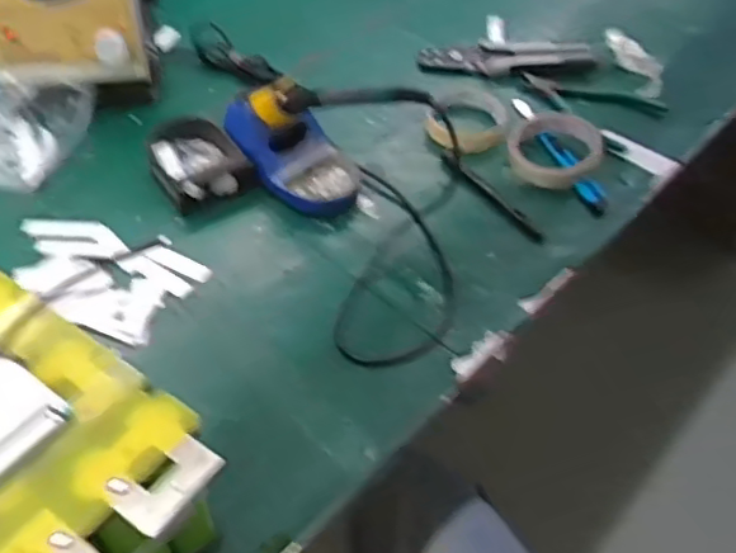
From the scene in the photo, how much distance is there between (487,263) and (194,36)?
1.336 feet

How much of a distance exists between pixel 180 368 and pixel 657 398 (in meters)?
1.47

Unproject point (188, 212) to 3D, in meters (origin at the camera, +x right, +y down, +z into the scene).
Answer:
(-0.163, -0.058, 0.686)

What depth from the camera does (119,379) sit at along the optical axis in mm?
405

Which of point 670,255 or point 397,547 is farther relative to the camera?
point 670,255

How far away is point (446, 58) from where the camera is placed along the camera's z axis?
2.735 ft

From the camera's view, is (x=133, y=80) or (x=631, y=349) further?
(x=631, y=349)

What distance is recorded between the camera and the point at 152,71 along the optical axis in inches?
29.45

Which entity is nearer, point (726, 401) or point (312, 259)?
point (312, 259)

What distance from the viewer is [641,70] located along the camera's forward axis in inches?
33.45

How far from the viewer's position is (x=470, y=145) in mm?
738

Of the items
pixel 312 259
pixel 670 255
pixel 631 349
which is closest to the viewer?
pixel 312 259

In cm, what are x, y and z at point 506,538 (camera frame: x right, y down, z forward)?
(12.7, 23.9, 68.8)

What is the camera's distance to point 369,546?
27.47 inches

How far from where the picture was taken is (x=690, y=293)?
1582 mm

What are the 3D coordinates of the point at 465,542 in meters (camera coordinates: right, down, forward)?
(0.085, 0.232, 0.657)

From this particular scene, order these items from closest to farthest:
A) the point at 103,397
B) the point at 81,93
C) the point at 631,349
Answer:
the point at 103,397 < the point at 81,93 < the point at 631,349

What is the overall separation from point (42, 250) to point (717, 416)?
1511 mm

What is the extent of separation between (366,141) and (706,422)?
50.86 inches

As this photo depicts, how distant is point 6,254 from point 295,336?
0.26 m

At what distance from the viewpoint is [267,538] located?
49.6cm

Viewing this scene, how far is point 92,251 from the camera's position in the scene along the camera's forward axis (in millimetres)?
642

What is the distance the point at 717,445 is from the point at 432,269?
131.5cm
